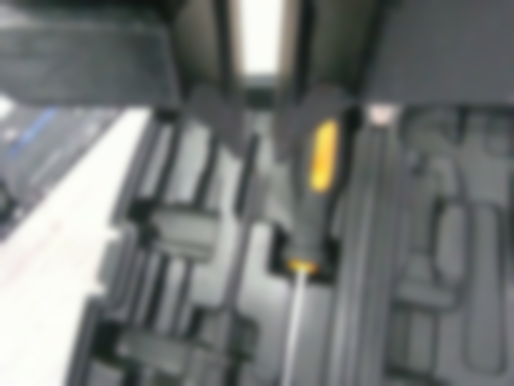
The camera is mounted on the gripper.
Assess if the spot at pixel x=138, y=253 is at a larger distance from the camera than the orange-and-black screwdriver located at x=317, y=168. Yes.
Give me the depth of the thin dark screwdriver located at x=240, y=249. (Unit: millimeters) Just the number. 174
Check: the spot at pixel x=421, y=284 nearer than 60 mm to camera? No.
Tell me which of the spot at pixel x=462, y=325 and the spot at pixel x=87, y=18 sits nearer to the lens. spot at pixel x=87, y=18
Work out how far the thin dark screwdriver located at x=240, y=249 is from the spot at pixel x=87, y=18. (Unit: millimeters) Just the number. 152
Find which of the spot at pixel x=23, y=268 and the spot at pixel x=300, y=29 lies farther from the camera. spot at pixel x=23, y=268
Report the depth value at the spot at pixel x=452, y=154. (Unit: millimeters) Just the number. 172
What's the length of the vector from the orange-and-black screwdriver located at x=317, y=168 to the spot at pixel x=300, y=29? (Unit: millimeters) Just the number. 99
